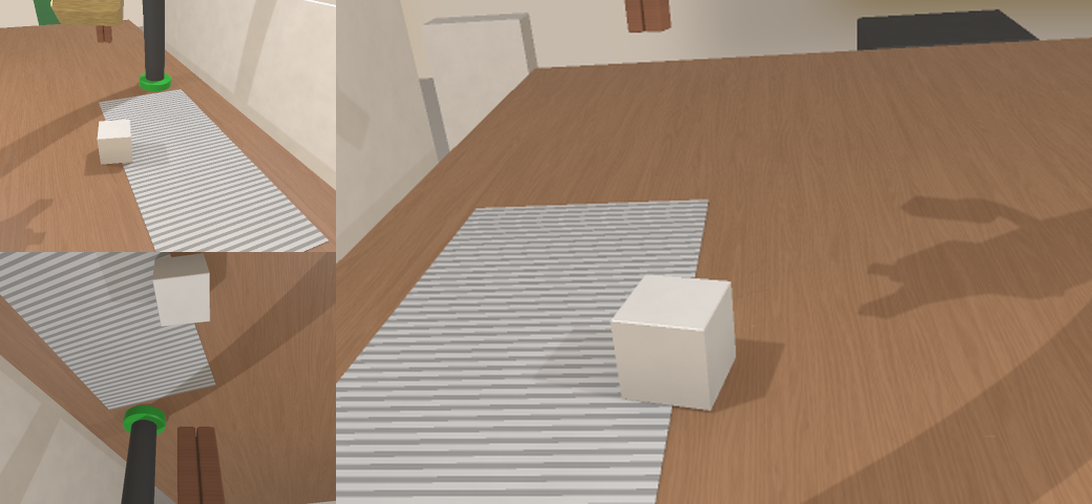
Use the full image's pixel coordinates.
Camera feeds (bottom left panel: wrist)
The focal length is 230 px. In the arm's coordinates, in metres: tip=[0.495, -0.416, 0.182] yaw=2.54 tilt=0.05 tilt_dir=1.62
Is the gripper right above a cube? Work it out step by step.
Cube: pixel (182, 289)
Where the gripper would land: (182, 294)
Offset right in the image: about 0.000 m
Offset up in the image: about 0.005 m
Image right, in the arm's axes = (cos(yaw), sin(yaw)) = (cos(2.54), sin(2.54)) = (-0.824, 0.566)
Image up, in the arm's axes = (-sin(yaw), cos(yaw)) = (-0.566, -0.824)
Move = offset right * image right + offset up * image up = 0.000 * (-0.824, 0.566) + 0.005 * (-0.566, -0.824) = (-0.003, -0.004) m
Target = tip + move = (0.495, -0.416) + (-0.003, -0.004) = (0.492, -0.420) m
Length of the move = sqrt((-0.003)^2 + (-0.004)^2) = 0.005 m
Lined up (within 0.02 m)? 0.005 < 0.02, so yes
